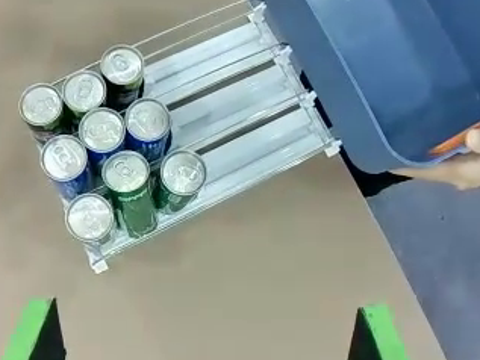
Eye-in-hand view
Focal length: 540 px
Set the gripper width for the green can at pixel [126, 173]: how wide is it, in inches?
~1.7 inches
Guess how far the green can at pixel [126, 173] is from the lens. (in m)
~0.586 meters
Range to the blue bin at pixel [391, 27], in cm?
~56.6 centimeters
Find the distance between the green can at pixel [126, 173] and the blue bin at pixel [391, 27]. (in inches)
~13.2 inches
